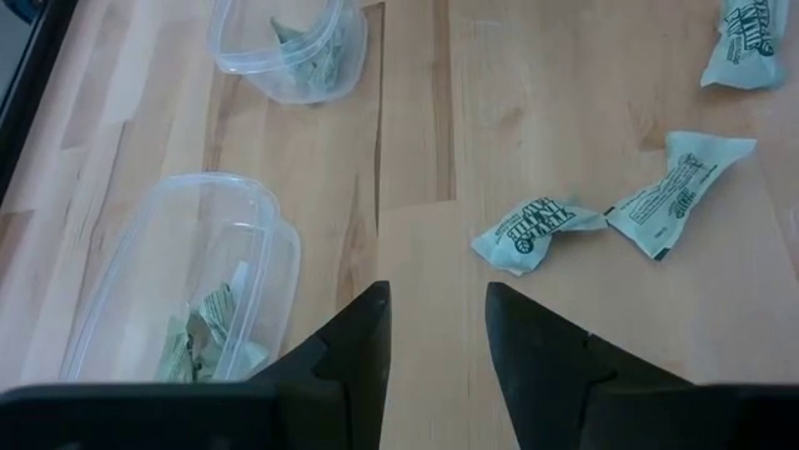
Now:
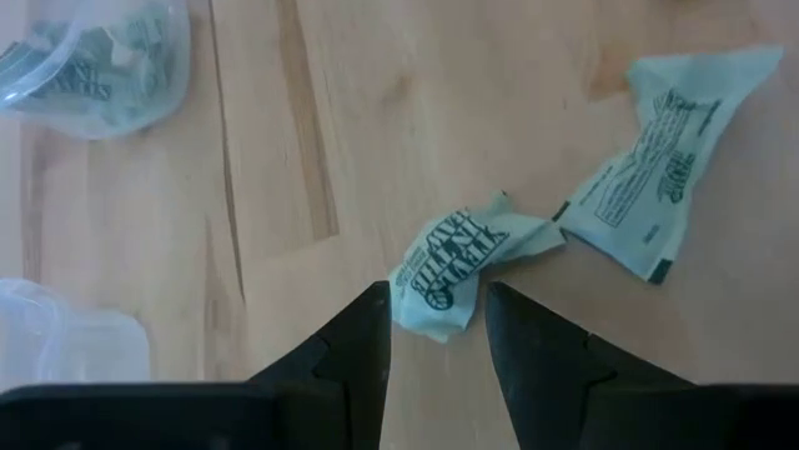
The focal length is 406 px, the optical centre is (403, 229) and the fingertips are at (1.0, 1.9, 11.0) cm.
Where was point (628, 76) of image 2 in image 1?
[666, 141]
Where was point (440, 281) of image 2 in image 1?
[528, 234]
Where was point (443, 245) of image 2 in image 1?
[533, 214]
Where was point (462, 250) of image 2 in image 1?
[545, 218]
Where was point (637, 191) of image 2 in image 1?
[657, 206]
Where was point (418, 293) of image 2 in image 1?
[511, 239]
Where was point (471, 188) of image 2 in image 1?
[553, 186]
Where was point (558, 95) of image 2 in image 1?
[620, 142]
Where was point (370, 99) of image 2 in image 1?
[492, 118]
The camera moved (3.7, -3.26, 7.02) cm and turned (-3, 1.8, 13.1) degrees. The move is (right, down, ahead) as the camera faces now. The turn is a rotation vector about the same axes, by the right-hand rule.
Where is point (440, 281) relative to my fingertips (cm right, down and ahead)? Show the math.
Match in image 1: (528, 234)
Lens distortion: small
Without the rotation = (528, 234) rotated by (3, -1.8, -13.1) degrees = (510, 186)
Parallax in y = 186 - 281 = -95 px
Pixels from centre = 186 - 229 = -43 px
Depth = (focal length × move down - pixels from centre × move ahead) / parallax = (406 × (-3.26) - (-43) × 7.02) / (-95) = (-1323.56 - (-301.86)) / (-95) = -1021.7 / (-95) = 10.8 cm
Right of the camera = (x - centre x) × depth / focal length = (440 - 403) × 10.8 / 406 = 1.0 cm
Down from the camera = (y - centre y) × depth / focal length = (281 - 229) × 10.8 / 406 = 1.4 cm
From the fingertips = (right, down, depth) - fingertips = (1.0, 1.4, 10.8) - (1.0, 1.9, 11.0) = (0.0, -0.5, -0.2) cm
Would the fingertips close on that exact spot? yes
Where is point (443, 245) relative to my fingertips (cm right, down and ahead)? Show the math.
Match in image 1: (533, 214)
Lens distortion: small
Without the rotation = (533, 214) rotated by (3, -1.8, -13.1) degrees = (511, 166)
Parallax in y = 166 - 245 = -79 px
Pixels from centre = 166 - 229 = -63 px
Depth = (focal length × move down - pixels from centre × move ahead) / parallax = (406 × (-3.26) - (-63) × 7.02) / (-79) = (-1323.56 - (-442.26)) / (-79) = -881.3 / (-79) = 11.2 cm
Right of the camera = (x - centre x) × depth / focal length = (443 - 403) × 11.2 / 406 = 1.1 cm
Down from the camera = (y - centre y) × depth / focal length = (245 - 229) × 11.2 / 406 = 0.4 cm
From the fingertips = (right, down, depth) - fingertips = (1.1, 0.4, 11.2) - (1.0, 1.9, 11.0) = (0.1, -1.5, 0.2) cm
Would the fingertips close on that exact spot? maybe
